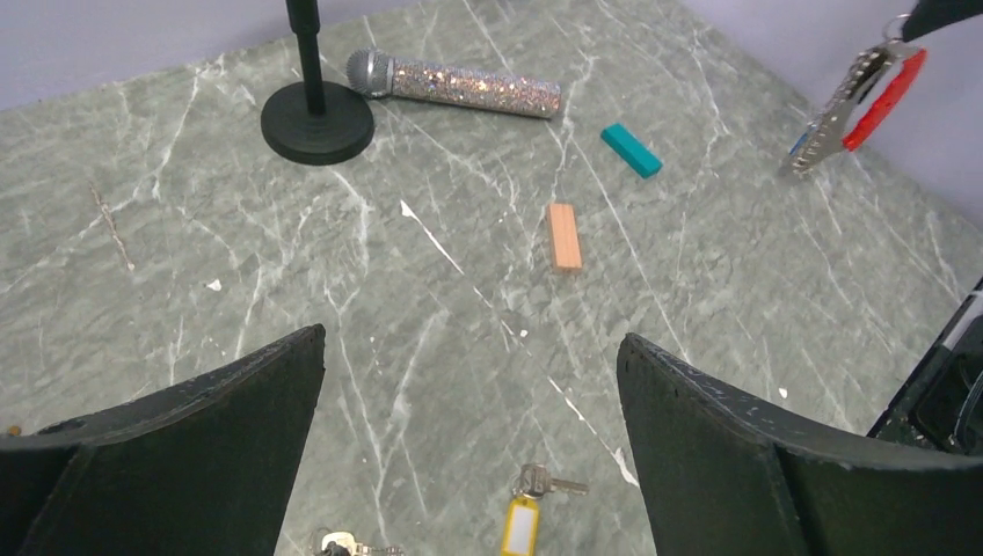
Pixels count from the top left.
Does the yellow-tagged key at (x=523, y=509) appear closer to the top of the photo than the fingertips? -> No.
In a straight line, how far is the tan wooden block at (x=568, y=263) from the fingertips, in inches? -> It's 12.9 in.
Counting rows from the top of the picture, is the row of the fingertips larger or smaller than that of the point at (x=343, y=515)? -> The row number is smaller for the fingertips.
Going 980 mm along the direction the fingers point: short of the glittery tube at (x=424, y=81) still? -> no
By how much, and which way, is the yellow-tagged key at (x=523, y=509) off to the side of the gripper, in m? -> 0.030 m right or so.
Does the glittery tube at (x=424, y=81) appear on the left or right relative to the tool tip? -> Left, I think.
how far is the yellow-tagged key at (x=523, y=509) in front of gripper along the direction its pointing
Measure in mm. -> Looks like 19 mm.
